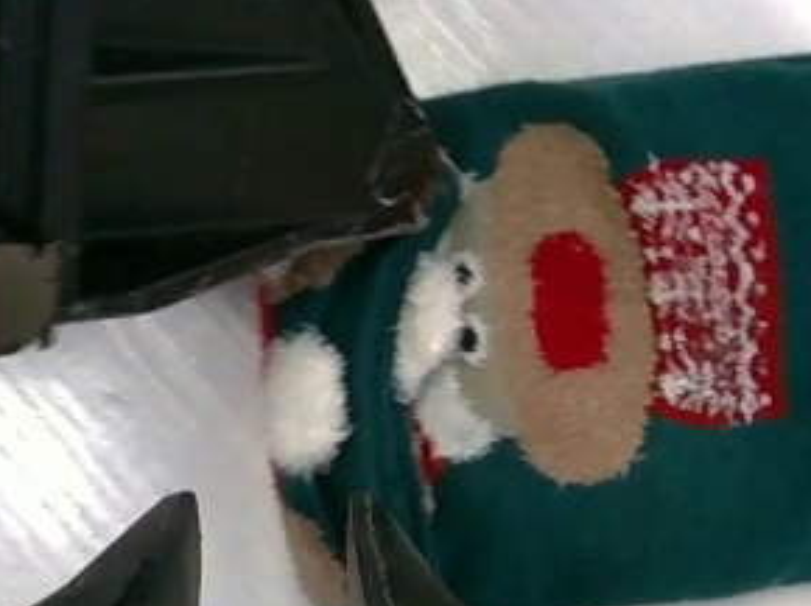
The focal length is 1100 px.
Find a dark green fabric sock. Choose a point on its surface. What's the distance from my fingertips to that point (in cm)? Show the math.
Where the fingertips would meet: at (268, 527), depth ≈ 14.9 cm
Dark green fabric sock: at (748, 325), depth ≈ 16.9 cm
Forward = object depth − fingertip depth = 16.9 − 14.9 = 2.0 cm
Right of the fingertips ≈ 7.3 cm
Down from the fingertips ≈ -2.9 cm
Straight-line distance = √(forward² + right² + down²) = √(2.0² + 7.3² + (-2.9)²) = 8.1 cm
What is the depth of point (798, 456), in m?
0.17
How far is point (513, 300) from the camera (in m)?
0.17
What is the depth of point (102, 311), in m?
0.12
